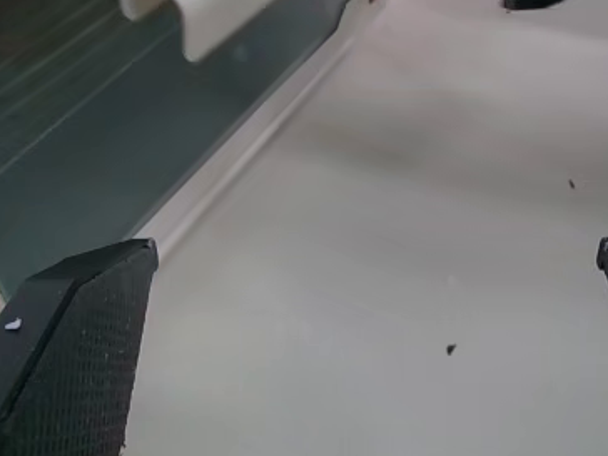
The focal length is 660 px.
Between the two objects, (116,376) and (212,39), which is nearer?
(116,376)

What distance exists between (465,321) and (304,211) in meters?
0.093

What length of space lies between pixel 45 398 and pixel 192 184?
0.242m

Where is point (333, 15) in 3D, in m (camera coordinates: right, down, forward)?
(0.016, -0.116, 0.354)

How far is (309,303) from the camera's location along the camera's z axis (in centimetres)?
29.1

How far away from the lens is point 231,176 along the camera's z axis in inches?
13.13

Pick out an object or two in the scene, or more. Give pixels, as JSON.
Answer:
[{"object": "door", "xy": [119, 111]}]

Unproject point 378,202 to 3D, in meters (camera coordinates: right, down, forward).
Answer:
(0.037, -0.013, 0.327)

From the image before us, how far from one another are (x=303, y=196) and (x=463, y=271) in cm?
8.6

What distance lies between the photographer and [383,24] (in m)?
0.418

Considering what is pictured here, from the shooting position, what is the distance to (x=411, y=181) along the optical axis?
33.6 cm

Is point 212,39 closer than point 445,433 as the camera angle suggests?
Yes

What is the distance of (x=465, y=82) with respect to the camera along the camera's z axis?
0.385m

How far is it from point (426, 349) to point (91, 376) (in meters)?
0.215

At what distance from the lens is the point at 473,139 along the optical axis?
14.02 inches

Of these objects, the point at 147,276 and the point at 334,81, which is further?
the point at 334,81

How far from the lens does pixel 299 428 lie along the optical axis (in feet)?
0.841

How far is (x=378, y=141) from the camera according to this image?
35.5 cm
